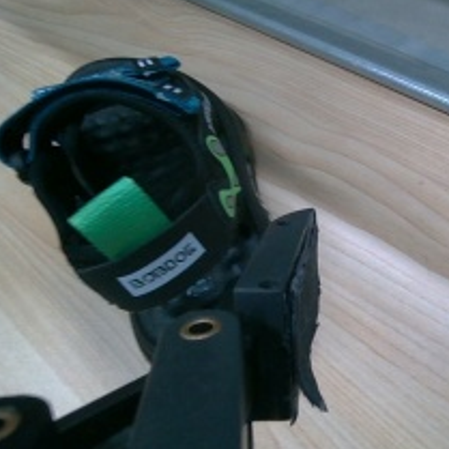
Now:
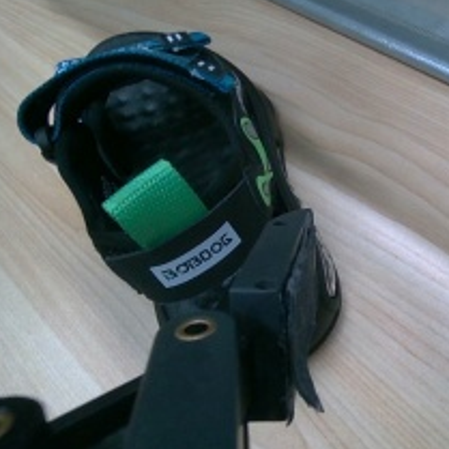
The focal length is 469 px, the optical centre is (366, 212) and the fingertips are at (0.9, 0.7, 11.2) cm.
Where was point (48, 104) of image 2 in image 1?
[22, 129]
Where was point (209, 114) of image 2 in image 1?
[177, 134]
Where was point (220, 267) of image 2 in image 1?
[186, 275]
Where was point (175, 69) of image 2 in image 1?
[141, 93]
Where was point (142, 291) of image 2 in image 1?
[114, 301]
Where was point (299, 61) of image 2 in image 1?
[269, 80]
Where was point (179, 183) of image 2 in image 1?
[142, 198]
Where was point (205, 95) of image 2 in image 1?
[171, 116]
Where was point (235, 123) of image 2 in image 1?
[200, 141]
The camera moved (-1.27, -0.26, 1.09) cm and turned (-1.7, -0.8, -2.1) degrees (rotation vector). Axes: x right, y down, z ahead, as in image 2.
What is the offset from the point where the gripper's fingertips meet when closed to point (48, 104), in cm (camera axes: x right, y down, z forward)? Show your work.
Same point in image 1: (22, 129)
Lens distortion: small
With the camera's turn undone = (22, 129) rotated by (1.7, 0.8, 2.1) degrees = (33, 103)
Shift in x = 33 − 48 = -15 px
Pixels from centre = 33 − 366 = -333 px
Depth = (focal length × move right − pixels from centre × move ahead) / shift = (469 × (-1.27) − (-333) × 1.09) / (-15) = (-595.63 − (-362.97)) / (-15) = -232.66 / (-15) = 15.5 cm
Right of the camera = (x − centre x) × depth / focal length = (48 − 366) × 15.5 / 469 = -10.5 cm
Down from the camera = (y − centre y) × depth / focal length = (104 − 212) × 15.5 / 469 = -3.6 cm
Offset = (right, down, depth) − fingertips = (-10.5, -3.6, 15.5) − (0.9, 0.7, 11.2) = (-11.4, -4.3, 4.3) cm
Would closing now pinch that exact spot? no
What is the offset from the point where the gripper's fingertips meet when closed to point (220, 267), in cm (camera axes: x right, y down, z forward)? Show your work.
Same point in image 1: (186, 275)
Lens distortion: small
With the camera's turn undone = (186, 275) rotated by (1.7, 0.8, 2.1) degrees = (192, 254)
Shift in x = 192 − 220 = -28 px
Pixels from centre = 192 − 366 = -174 px
Depth = (focal length × move right − pixels from centre × move ahead) / shift = (469 × (-1.27) − (-174) × 1.09) / (-28) = (-595.63 − (-189.66)) / (-28) = -405.97 / (-28) = 14.5 cm
Right of the camera = (x − centre x) × depth / focal length = (220 − 366) × 14.5 / 469 = -4.5 cm
Down from the camera = (y − centre y) × depth / focal length = (267 − 212) × 14.5 / 469 = 1.7 cm
Offset = (right, down, depth) − fingertips = (-4.5, 1.7, 14.5) − (0.9, 0.7, 11.2) = (-5.4, 1.0, 3.3) cm
Would closing now pinch that exact spot? no
